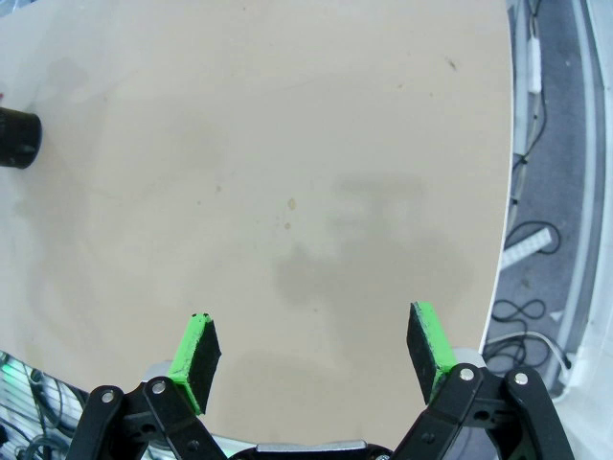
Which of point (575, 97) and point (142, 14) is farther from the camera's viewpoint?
point (575, 97)

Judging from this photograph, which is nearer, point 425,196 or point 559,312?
point 425,196

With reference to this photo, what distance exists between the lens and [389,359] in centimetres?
35.4

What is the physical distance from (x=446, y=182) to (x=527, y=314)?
1.131 meters

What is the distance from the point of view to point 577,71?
1.045 meters

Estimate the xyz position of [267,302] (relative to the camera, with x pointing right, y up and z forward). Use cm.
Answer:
(-4.1, -6.8, 35.6)

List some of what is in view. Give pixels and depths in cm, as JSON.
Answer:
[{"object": "holder", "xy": [18, 137], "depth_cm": 32.1}]

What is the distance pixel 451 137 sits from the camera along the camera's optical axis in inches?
12.97

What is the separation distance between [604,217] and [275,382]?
58.66 inches

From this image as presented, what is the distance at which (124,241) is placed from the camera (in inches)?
14.21

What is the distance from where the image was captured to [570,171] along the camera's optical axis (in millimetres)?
1085

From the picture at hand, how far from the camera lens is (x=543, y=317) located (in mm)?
1131

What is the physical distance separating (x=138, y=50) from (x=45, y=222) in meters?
0.252

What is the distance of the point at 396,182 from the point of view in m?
0.337

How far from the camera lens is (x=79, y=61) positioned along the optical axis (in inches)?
13.68

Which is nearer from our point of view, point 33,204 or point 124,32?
point 124,32

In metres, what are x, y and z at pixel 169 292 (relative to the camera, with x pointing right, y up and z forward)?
(-0.154, -0.062, 0.362)

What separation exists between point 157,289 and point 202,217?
100 mm
